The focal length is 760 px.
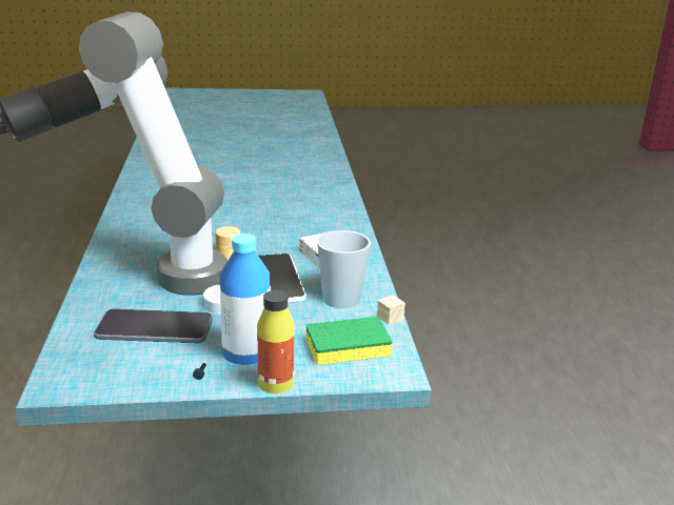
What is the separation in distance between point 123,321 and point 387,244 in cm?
178.6

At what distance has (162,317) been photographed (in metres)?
1.088

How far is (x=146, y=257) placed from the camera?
1279 mm

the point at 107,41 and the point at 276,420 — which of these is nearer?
the point at 107,41

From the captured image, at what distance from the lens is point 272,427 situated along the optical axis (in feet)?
5.983

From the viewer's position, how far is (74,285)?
1.182 m

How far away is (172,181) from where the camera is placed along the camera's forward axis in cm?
110.9

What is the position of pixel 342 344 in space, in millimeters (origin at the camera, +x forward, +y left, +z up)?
(1005, -8, -122)

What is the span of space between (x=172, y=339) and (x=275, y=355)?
19.2cm

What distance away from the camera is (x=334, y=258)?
3.596ft

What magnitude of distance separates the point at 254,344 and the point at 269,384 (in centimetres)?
7.0

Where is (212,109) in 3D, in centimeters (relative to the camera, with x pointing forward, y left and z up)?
(212.4, 34.7, 39.7)

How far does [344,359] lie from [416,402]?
4.39 inches

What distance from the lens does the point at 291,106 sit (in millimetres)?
2187

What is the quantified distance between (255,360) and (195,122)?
1146mm

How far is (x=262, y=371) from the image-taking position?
937 mm

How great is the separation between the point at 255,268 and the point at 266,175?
0.731 metres

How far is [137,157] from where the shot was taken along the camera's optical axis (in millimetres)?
1738

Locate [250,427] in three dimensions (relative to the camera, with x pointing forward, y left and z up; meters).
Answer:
(1.822, 0.208, -0.420)
